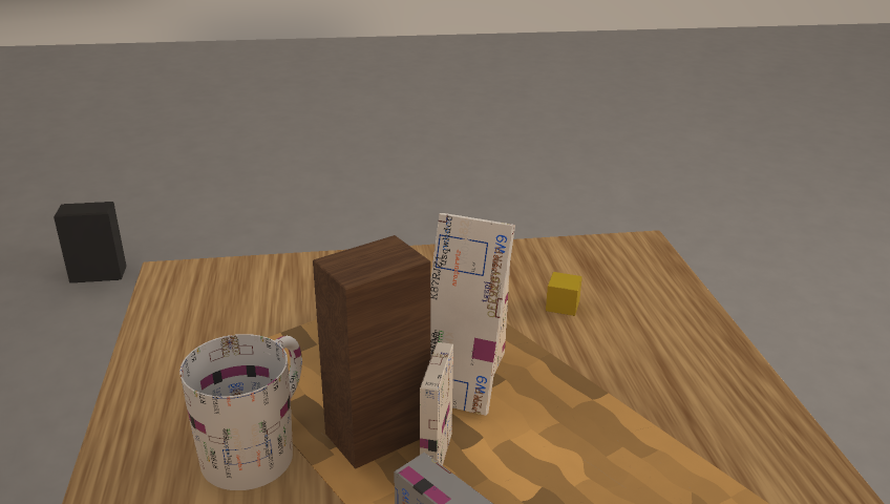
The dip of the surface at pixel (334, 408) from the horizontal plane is 90 deg.
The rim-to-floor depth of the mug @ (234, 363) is 90 millimeters.
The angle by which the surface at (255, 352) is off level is 89 deg.
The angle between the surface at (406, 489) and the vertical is 1 deg.
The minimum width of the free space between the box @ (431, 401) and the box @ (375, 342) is 4 millimeters.
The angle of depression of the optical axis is 29 deg.
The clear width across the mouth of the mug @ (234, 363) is 77 millimeters.
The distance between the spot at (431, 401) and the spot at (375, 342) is 60 millimeters.
